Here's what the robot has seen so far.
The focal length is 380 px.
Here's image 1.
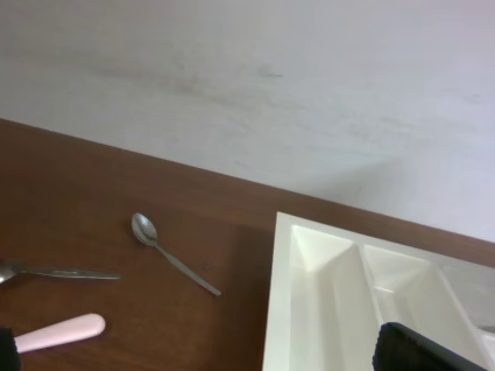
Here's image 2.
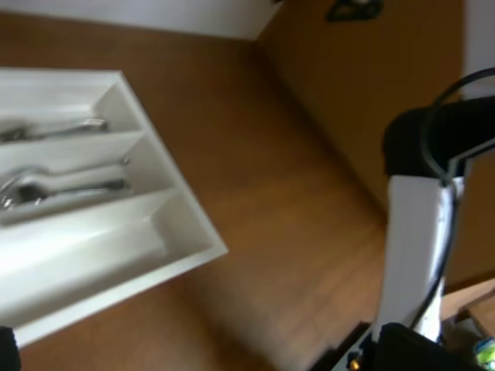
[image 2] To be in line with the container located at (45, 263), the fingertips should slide 0.172 m left.
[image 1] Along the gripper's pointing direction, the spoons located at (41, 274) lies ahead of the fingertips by 0.221 m.
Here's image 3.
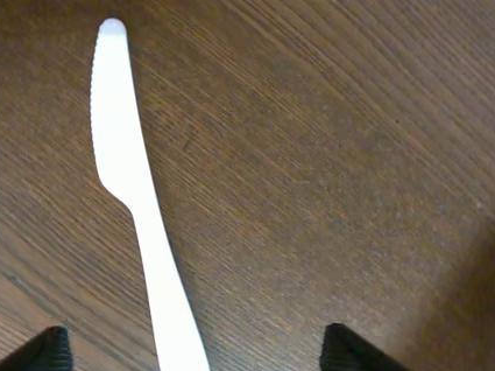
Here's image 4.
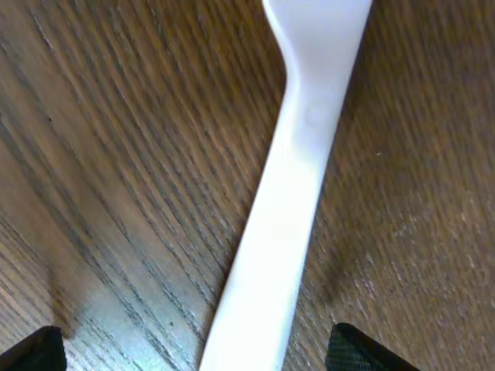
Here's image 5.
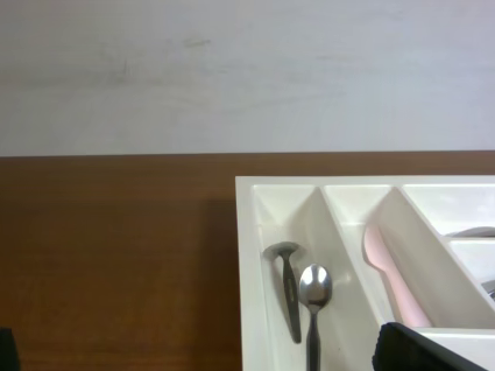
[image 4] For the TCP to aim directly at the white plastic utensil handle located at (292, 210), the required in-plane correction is 0.023 m right and 0.032 m up.
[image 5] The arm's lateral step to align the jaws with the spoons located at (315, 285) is 0.099 m right.
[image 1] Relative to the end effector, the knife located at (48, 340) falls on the left.
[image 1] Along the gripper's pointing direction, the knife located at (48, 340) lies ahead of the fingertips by 0.144 m.
